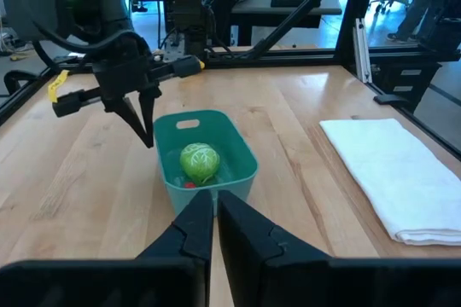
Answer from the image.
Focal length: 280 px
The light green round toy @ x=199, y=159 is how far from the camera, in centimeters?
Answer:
Approximately 32.3 cm.
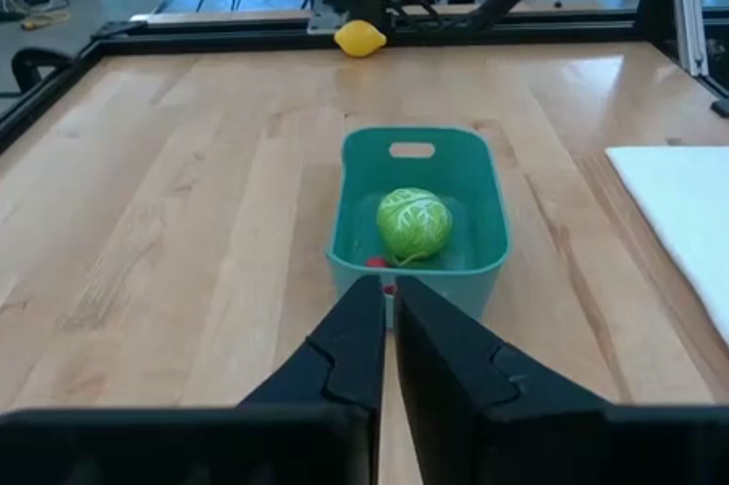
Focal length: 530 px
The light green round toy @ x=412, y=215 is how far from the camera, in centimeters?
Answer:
Approximately 32.7 cm.
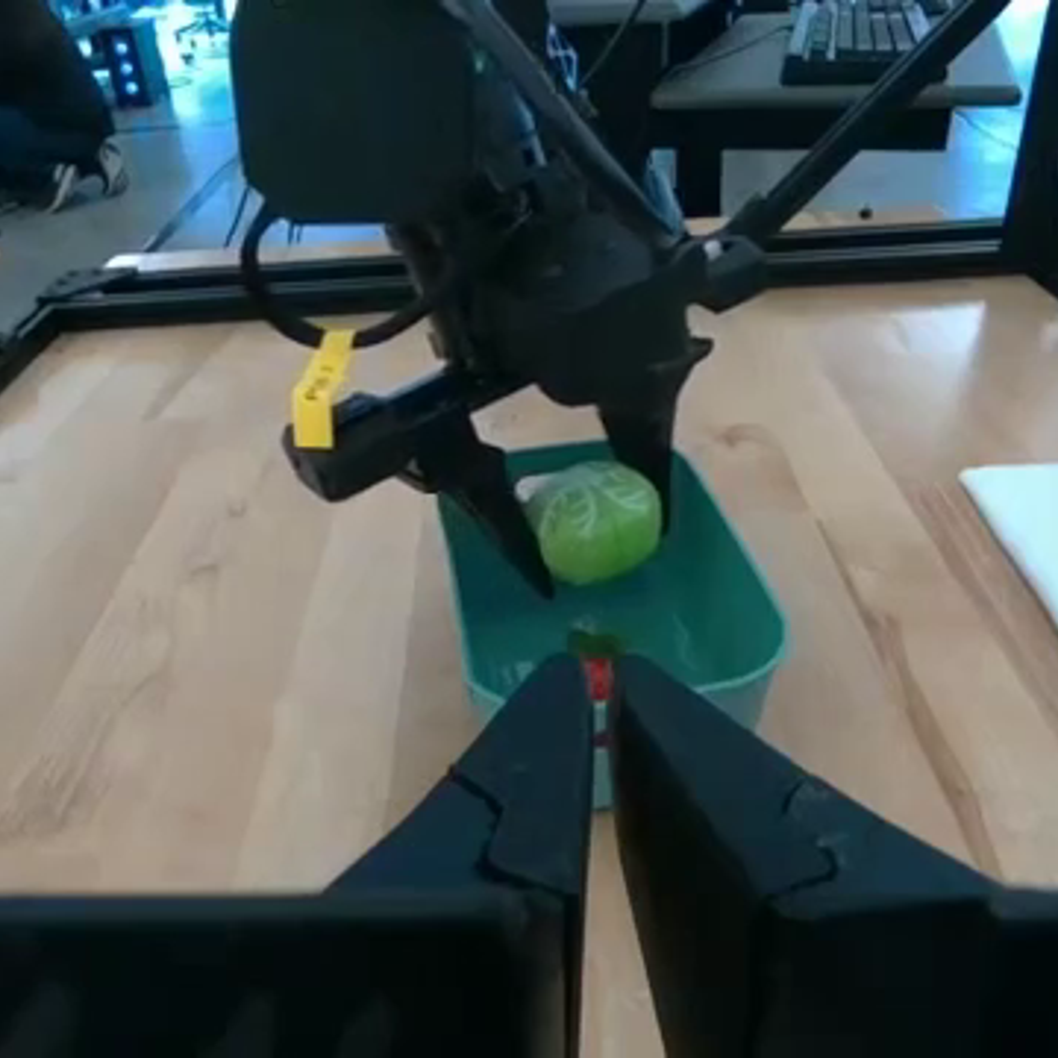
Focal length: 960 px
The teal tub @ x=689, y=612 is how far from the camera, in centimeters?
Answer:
Approximately 37.4 cm.
